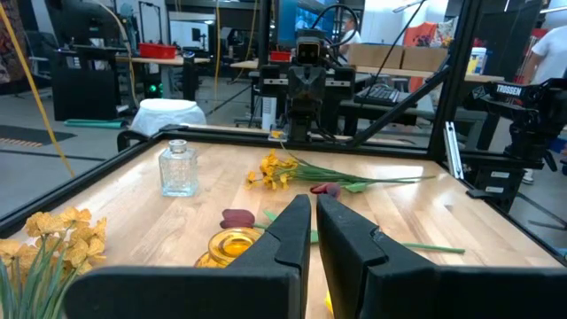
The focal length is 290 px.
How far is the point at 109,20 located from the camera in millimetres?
3700

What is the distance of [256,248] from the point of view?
0.067 metres

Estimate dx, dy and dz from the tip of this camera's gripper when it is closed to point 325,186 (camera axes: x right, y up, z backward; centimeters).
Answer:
(5.9, -2.3, -39.1)

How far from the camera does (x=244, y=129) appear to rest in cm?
85.8

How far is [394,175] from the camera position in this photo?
2.125ft

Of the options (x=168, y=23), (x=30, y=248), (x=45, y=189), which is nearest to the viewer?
(x=30, y=248)

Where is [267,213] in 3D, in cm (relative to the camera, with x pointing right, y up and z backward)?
(-3.0, -8.2, -45.5)

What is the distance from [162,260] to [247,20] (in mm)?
4686

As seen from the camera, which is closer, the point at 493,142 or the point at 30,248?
the point at 30,248

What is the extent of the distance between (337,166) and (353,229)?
60.8 centimetres

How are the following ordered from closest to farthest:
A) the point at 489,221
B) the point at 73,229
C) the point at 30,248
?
1. the point at 30,248
2. the point at 73,229
3. the point at 489,221

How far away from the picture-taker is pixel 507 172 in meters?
0.755

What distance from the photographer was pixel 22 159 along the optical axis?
243.3cm

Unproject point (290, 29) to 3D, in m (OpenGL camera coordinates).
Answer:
(0.017, 0.547, -1.180)

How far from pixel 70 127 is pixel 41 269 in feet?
12.599

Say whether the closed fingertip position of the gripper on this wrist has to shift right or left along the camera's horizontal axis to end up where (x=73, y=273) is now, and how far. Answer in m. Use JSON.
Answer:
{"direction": "left", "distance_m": 0.229}

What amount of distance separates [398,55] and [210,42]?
2971 mm

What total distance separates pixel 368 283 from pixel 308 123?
0.702 metres

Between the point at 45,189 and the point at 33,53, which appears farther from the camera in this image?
the point at 33,53

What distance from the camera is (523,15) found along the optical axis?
2.999 meters

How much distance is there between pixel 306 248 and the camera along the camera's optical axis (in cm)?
7.4

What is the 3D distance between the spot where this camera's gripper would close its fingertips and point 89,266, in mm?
309

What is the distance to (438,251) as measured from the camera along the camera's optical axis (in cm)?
40.1

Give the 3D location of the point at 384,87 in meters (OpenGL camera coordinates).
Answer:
(0.503, 0.381, -1.455)

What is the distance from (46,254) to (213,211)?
0.210 metres

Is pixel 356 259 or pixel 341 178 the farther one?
pixel 341 178

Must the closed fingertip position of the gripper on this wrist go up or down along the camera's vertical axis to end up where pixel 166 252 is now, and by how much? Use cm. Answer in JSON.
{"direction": "down", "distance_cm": 9.4}
